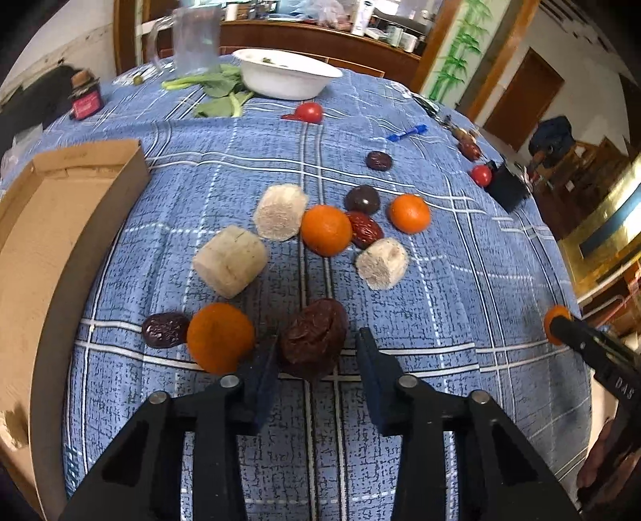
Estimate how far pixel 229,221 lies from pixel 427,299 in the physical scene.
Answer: 5.8 in
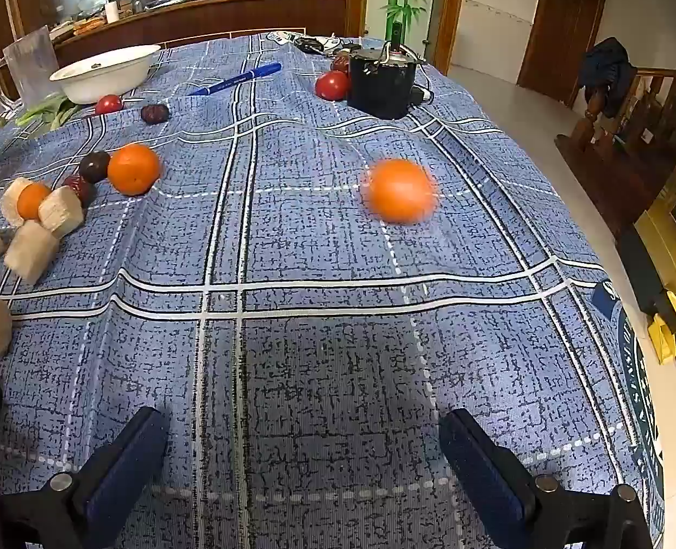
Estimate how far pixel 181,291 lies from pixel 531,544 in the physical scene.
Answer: 6.1 in
